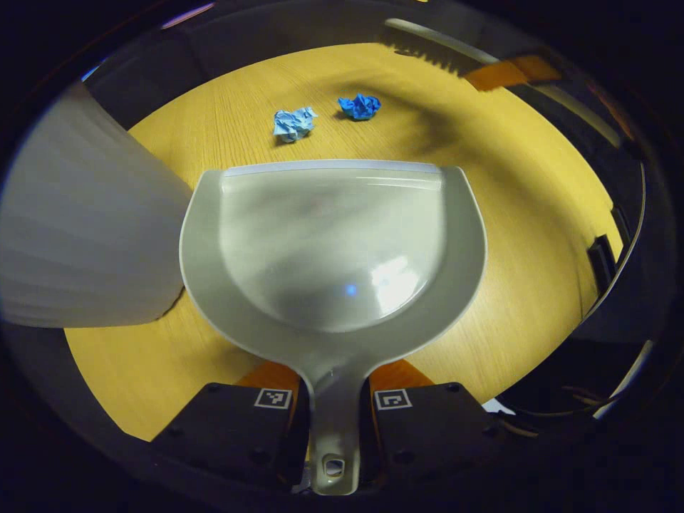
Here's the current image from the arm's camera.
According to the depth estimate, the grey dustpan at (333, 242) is 164mm from the camera.
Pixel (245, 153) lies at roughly 229mm from the camera.
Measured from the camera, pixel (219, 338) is 189mm away.
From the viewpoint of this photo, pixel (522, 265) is 183mm away.
